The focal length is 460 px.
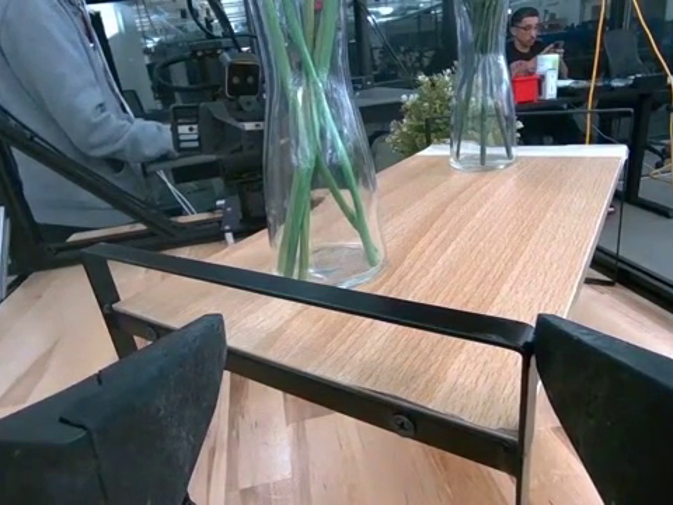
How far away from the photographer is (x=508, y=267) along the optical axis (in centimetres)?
21.4

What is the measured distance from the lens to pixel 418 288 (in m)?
0.206

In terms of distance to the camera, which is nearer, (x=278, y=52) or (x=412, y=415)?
(x=412, y=415)

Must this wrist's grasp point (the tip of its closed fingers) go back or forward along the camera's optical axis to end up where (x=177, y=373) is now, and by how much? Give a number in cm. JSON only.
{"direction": "back", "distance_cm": 2.8}

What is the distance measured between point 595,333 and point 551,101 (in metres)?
2.619

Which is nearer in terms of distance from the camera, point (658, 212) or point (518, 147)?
point (518, 147)

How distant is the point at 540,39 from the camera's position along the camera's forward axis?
2.746 meters

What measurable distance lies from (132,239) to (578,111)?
239.5 cm

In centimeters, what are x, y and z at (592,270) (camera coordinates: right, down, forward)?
(28.8, 2.0, 50.3)

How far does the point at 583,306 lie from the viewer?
44.3 centimetres

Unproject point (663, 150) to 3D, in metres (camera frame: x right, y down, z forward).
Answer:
(2.626, -0.815, 3.558)

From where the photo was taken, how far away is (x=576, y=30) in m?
2.828

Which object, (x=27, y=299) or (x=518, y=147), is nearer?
(x=518, y=147)

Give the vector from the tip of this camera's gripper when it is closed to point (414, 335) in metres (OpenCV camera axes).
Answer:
(0.017, 0.013, 0.061)

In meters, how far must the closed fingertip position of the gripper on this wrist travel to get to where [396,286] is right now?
0.102

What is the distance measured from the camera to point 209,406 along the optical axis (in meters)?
0.096

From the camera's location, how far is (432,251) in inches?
9.56

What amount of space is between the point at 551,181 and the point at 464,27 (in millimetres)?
145

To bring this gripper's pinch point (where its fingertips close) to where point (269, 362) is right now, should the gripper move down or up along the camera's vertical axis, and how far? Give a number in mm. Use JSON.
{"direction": "down", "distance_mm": 23}

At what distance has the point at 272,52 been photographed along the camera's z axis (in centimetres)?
19.1

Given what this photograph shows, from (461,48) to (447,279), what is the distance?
0.251 meters

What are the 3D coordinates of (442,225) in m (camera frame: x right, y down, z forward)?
(0.065, -0.017, 0.277)

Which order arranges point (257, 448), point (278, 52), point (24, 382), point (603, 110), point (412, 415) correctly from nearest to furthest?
1. point (412, 415)
2. point (278, 52)
3. point (257, 448)
4. point (24, 382)
5. point (603, 110)

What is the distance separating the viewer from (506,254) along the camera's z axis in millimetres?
228

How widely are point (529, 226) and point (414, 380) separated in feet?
0.486

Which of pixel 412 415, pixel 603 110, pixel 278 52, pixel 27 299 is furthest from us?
pixel 603 110

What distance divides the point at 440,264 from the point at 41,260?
0.705 meters
